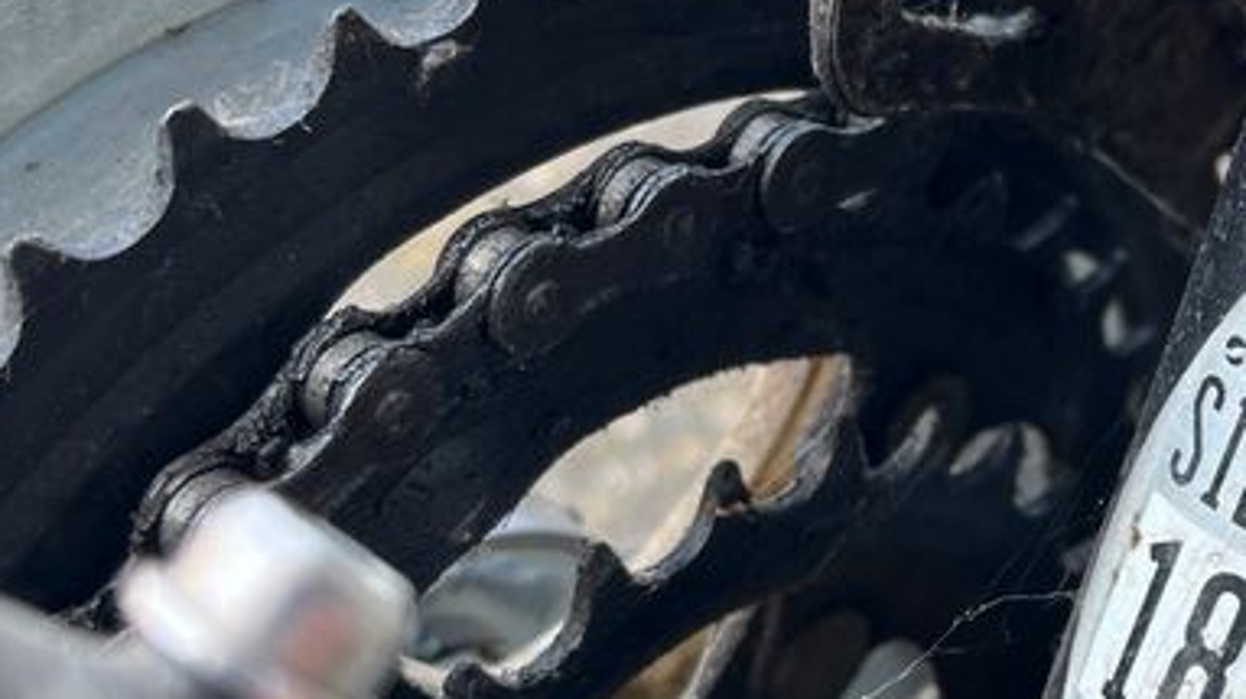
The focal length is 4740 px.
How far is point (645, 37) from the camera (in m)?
0.345
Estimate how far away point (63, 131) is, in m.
0.347
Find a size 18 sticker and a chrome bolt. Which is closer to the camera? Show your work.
Size 18 sticker: at (1221, 570), depth ≈ 30.5 cm
Chrome bolt: at (278, 619), depth ≈ 23.8 cm
Comparison: 23.8 < 30.5
Closer to the camera: chrome bolt
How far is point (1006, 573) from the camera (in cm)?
36.9
